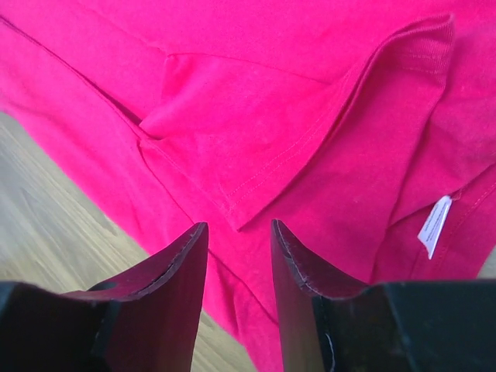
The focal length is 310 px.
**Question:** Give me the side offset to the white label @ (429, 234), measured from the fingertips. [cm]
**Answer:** 9.6 centimetres right

